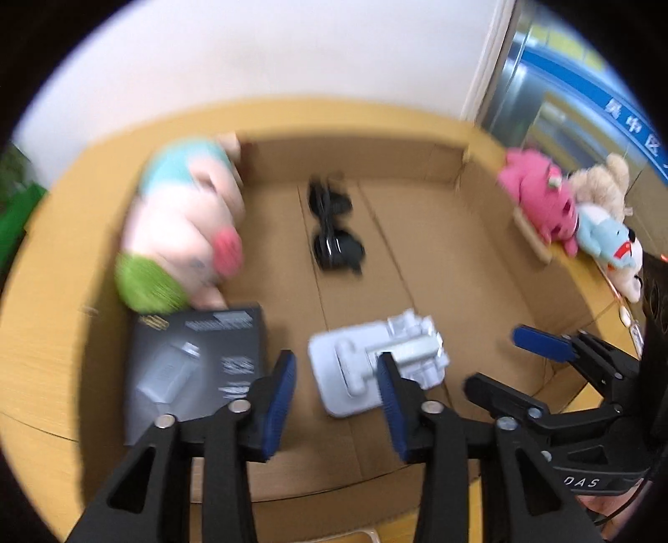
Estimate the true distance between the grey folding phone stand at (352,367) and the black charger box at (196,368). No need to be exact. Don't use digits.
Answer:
Ten centimetres
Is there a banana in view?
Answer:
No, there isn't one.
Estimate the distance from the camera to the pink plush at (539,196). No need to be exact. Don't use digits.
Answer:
Thirty-two centimetres
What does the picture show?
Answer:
Black gripper jaws with blue tips reach over a shallow cardboard box holding a plush toy, a dark printed box, a pale grey folding device and a small black object, with more plush toys outside it.
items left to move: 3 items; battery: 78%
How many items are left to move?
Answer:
There are 3 items left to move.
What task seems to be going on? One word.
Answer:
Sorting
